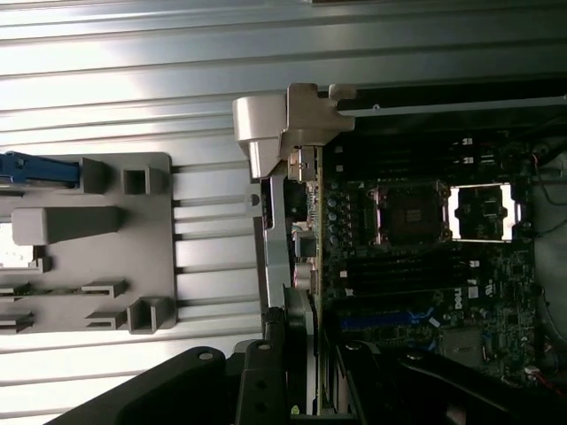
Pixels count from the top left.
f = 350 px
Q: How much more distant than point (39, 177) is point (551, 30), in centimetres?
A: 9.6
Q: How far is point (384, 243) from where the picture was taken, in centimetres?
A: 39.4
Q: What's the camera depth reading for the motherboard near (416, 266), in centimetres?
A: 39.6
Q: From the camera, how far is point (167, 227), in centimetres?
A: 40.6
